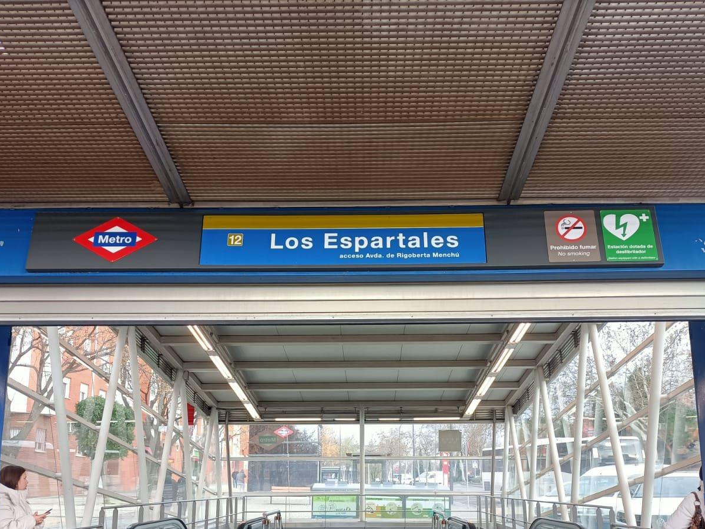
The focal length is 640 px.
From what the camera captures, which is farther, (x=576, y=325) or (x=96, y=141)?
(x=576, y=325)

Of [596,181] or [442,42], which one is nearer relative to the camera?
[442,42]

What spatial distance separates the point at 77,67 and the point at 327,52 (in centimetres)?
138

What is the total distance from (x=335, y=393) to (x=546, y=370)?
692 cm

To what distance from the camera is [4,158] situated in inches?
172

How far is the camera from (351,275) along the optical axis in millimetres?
4879

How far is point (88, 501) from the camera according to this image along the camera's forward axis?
11.1 m

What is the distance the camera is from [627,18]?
10.4 feet

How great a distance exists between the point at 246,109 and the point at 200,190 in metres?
1.12

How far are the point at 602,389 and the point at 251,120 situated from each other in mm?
9156

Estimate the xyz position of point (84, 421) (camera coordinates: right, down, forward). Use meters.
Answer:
(-5.14, 3.00, 12.19)

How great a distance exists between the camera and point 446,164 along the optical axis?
14.6ft

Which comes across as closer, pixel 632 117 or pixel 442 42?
pixel 442 42

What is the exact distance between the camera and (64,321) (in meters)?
5.00

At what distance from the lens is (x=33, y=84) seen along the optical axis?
11.9 ft

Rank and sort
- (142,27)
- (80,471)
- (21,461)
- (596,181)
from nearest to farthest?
(142,27) → (596,181) → (21,461) → (80,471)

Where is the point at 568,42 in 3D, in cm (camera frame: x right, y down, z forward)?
(112, -115, 330)

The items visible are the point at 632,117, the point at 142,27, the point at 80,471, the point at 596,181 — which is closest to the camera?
the point at 142,27

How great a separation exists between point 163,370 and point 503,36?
45.9 ft

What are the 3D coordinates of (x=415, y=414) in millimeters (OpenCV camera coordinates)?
(2219, 5271, 22310)

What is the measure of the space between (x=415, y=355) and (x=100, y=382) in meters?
7.14

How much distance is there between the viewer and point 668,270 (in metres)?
4.76

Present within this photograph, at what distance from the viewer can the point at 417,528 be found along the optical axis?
18826 mm
